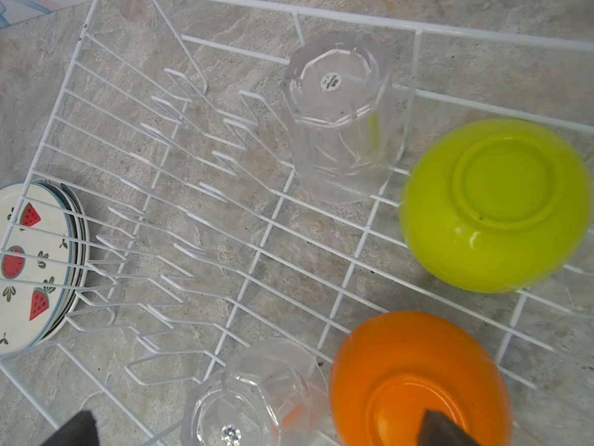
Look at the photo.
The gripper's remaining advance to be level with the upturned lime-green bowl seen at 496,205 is 4.6 inches.
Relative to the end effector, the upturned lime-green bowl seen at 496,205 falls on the right.
